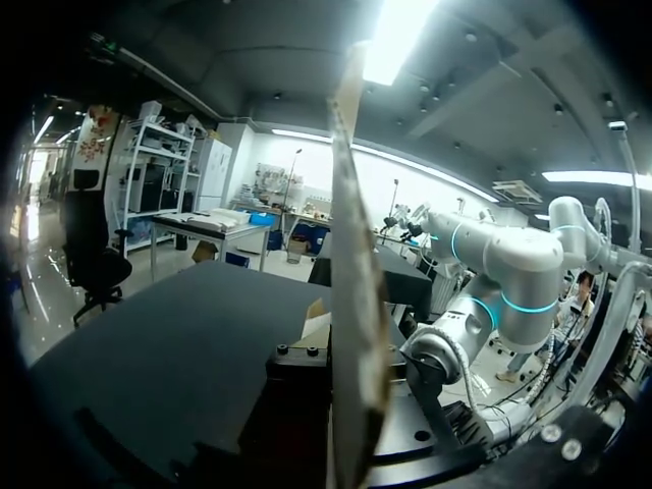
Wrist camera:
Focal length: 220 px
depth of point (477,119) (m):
2.6
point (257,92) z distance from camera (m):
3.4
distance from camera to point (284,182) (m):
4.5
